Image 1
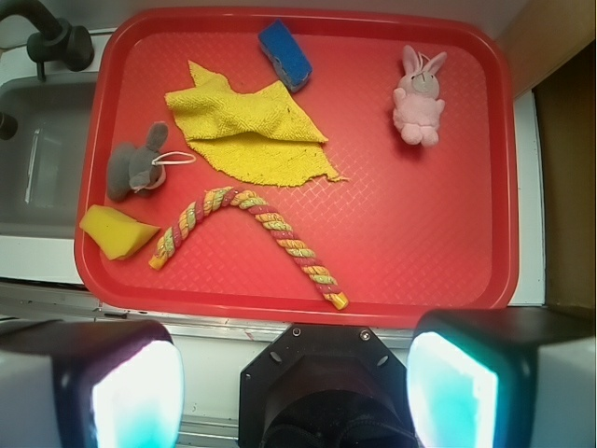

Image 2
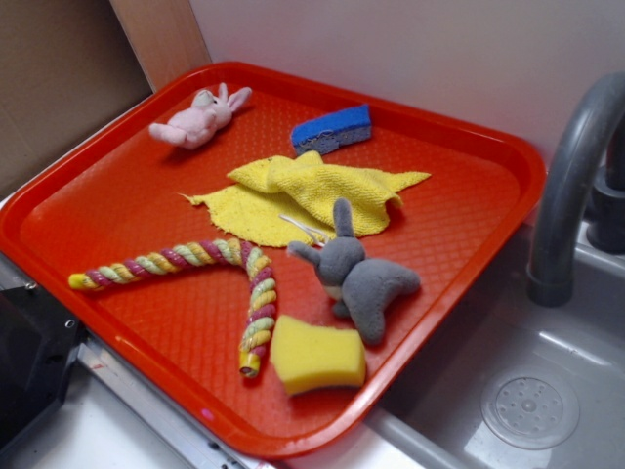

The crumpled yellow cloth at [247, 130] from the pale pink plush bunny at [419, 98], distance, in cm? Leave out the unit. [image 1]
16.7

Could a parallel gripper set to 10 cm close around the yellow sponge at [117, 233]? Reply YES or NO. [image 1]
YES

